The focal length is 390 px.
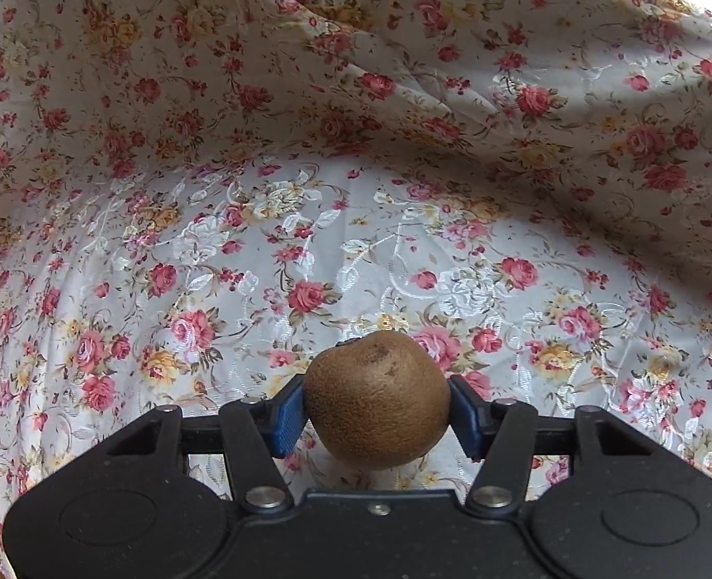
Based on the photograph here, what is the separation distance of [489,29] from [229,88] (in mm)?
217

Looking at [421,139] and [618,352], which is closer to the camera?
[618,352]

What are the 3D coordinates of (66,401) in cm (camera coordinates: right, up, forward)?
(-19.3, -7.3, 19.4)

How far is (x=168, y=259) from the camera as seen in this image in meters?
0.25

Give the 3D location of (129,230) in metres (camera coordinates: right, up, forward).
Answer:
(-0.184, 0.048, 0.272)

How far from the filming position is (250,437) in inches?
3.22

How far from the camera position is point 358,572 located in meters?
0.04

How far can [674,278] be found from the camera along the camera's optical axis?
0.728 feet

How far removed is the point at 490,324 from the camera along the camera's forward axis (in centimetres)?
21.4

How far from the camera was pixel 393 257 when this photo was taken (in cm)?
23.8

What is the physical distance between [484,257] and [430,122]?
3.91 inches

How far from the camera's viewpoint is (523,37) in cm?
19.5

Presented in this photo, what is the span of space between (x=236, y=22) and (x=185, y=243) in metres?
0.18

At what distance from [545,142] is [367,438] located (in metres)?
0.22

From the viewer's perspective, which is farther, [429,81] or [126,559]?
[429,81]

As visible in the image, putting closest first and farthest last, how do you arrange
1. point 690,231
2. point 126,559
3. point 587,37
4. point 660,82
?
point 126,559 → point 660,82 → point 587,37 → point 690,231

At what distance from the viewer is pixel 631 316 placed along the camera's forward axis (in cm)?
20.6

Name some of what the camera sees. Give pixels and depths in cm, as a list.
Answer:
- brown kiwi (377,401): 11.3 cm
- floral cloth (377,111): 26.2 cm
